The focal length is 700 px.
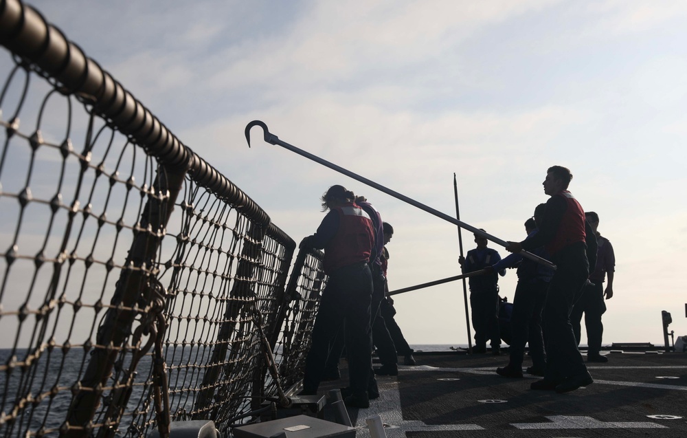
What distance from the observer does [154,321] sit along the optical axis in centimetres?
238

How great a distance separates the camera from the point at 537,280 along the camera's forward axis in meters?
7.31

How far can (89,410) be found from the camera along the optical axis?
6.82ft

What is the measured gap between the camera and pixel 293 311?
664 centimetres

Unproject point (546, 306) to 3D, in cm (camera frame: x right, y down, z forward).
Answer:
(172, 74, 593)

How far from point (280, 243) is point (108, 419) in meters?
3.40

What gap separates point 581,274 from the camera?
5852mm

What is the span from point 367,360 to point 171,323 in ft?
8.31

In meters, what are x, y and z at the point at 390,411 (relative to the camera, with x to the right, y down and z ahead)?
(0.32, 1.31, 4.77)

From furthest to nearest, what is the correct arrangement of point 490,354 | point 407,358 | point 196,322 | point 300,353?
point 490,354 > point 407,358 > point 300,353 > point 196,322

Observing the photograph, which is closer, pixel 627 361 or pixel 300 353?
pixel 300 353

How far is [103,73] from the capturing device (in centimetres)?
169

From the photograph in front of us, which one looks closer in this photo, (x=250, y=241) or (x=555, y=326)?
(x=250, y=241)

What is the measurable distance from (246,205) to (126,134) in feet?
6.07

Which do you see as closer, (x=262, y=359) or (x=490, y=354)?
(x=262, y=359)

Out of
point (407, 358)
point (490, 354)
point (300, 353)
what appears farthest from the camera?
point (490, 354)

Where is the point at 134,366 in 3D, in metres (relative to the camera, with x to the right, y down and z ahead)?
(-0.68, 0.48, 2.28)

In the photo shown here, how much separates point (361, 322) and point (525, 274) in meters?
2.77

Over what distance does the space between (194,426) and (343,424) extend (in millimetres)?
858

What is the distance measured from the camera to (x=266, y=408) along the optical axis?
3701 mm

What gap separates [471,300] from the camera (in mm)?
11664

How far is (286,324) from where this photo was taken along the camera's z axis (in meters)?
6.20

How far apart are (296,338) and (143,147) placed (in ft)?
17.7
